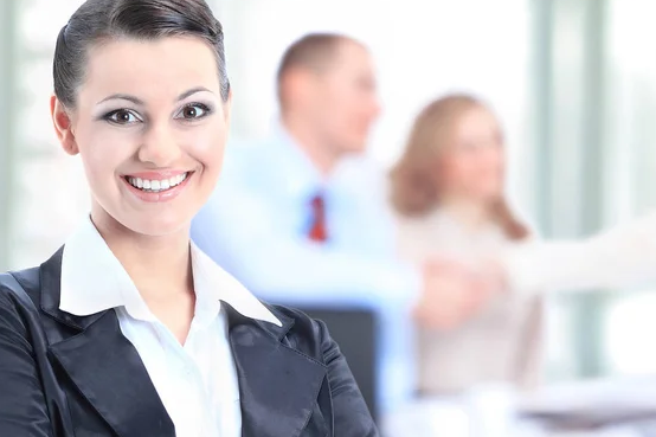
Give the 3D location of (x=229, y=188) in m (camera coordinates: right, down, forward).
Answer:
(-0.34, -0.10, 6.26)

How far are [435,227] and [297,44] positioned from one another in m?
0.82

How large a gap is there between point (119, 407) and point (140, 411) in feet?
0.06

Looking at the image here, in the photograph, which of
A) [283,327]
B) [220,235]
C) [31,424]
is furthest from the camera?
[220,235]

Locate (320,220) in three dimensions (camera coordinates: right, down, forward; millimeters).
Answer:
(-27, 8, 6267)

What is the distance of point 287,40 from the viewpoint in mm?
6466

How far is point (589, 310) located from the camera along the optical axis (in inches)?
259

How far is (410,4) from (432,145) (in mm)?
507

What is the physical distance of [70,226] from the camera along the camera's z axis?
255 inches

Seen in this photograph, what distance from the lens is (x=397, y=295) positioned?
625cm

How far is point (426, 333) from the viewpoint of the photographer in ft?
20.7

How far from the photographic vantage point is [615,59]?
6.59 meters

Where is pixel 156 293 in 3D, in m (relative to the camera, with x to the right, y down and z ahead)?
(-0.15, 0.07, 1.61)

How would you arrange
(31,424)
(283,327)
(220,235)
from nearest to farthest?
(31,424)
(283,327)
(220,235)

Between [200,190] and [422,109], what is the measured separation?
4918 mm

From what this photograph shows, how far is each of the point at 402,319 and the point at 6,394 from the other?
192 inches

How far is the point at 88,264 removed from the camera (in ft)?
5.13

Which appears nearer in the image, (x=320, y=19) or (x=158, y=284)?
(x=158, y=284)

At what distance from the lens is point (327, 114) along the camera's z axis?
252 inches

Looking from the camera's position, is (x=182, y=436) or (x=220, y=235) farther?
(x=220, y=235)

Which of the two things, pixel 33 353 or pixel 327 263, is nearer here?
pixel 33 353

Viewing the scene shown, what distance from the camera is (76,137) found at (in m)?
1.51

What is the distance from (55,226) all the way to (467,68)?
1587 mm
